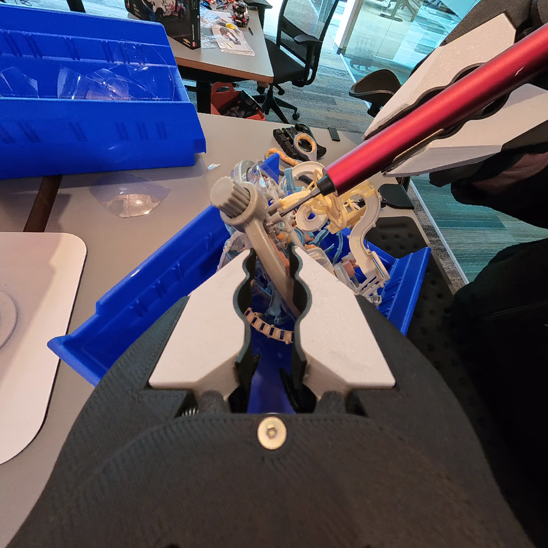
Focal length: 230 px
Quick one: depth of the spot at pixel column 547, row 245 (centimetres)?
24.7 centimetres
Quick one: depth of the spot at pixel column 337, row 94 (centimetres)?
271.8 centimetres
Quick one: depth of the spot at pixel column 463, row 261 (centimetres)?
187.5 centimetres
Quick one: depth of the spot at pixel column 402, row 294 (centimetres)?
24.4 centimetres
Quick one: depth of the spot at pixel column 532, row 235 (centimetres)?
225.1 centimetres
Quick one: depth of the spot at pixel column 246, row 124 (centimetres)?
46.1 centimetres
